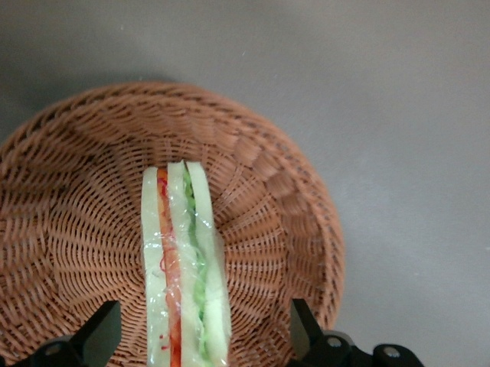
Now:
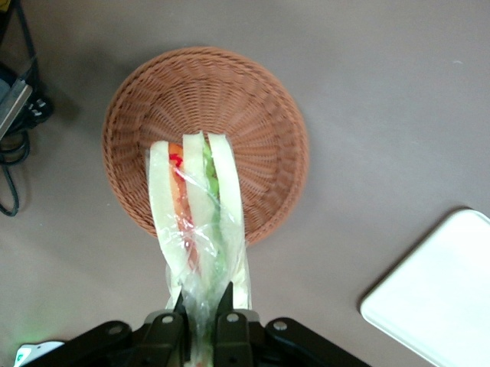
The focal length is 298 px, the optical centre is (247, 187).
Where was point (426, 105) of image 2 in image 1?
out of view
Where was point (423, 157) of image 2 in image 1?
out of view
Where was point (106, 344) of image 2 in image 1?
on the gripper
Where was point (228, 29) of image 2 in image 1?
[214, 61]
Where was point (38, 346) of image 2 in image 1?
out of view
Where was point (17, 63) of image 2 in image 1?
out of view
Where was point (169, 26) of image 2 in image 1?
[115, 47]
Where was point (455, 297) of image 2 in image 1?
out of view
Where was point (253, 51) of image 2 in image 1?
[252, 98]
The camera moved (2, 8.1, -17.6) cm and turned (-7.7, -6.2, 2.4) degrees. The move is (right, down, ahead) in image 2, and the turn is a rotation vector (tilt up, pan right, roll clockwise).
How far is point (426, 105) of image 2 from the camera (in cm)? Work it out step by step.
Same point in image 1: out of view, so can't triangulate
Estimated depth ≈ 43.2 cm
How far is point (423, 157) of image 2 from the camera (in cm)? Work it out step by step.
Same point in image 1: out of view, so can't triangulate
Estimated depth ≈ 45.5 cm
